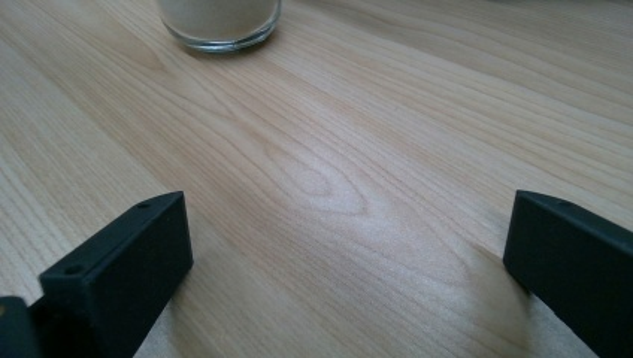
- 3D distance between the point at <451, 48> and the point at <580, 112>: 4.7 cm
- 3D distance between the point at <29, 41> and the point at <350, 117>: 12.5 cm
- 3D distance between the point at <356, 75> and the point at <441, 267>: 6.9 cm
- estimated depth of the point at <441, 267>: 7.0 cm
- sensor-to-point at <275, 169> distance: 8.5 cm
